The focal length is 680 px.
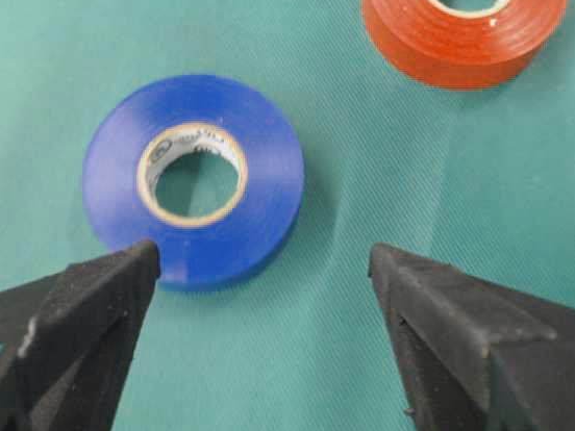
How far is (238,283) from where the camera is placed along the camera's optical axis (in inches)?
9.00

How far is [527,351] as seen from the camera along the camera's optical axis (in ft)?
0.285

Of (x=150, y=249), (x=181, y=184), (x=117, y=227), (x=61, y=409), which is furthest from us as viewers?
(x=181, y=184)

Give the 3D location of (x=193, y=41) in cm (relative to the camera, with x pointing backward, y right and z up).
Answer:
(-26.3, -3.6, 6.7)

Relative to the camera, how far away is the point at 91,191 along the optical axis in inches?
8.78

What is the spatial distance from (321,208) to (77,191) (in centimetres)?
8.8

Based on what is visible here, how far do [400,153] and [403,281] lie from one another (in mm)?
123

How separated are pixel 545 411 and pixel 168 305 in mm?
167

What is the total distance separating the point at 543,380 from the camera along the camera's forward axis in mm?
80

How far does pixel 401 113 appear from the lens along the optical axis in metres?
0.253

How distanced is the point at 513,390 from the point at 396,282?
0.052 m

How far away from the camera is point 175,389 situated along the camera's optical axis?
22.1cm

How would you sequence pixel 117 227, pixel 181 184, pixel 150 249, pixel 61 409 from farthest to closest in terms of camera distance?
pixel 181 184 → pixel 117 227 → pixel 150 249 → pixel 61 409

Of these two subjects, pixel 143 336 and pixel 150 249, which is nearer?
pixel 150 249

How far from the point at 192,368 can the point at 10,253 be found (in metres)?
0.076

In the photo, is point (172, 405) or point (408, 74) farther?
point (408, 74)

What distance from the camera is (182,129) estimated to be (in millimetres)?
231

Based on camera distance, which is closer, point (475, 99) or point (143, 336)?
point (143, 336)

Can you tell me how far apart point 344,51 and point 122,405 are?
152 mm

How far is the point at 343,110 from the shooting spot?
25.3 centimetres

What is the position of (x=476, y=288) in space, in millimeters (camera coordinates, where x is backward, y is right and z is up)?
(-114, 32, -12)

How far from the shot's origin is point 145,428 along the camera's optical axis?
217 mm

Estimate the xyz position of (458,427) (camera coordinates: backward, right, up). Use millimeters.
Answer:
(-117, 30, -37)
